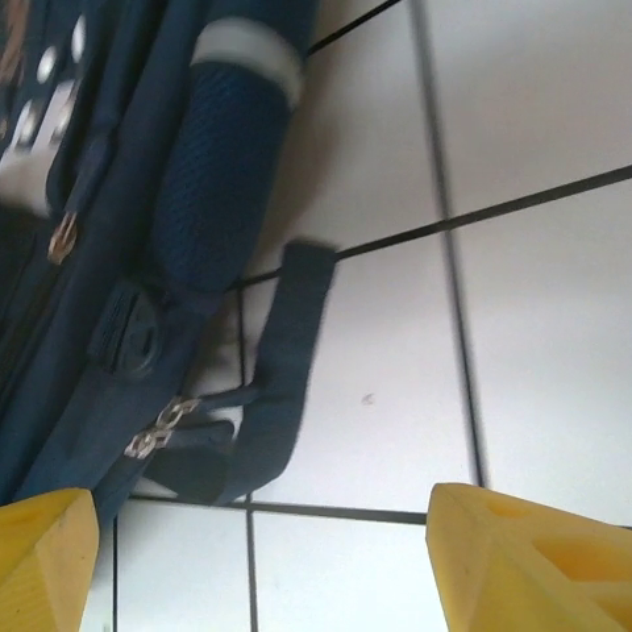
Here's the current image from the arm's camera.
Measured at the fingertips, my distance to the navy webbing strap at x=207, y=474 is 0.126 meters.
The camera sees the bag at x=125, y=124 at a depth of 0.185 meters.
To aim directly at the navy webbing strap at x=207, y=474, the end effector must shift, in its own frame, down.
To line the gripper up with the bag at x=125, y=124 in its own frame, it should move 0.047 meters left and 0.053 meters up.
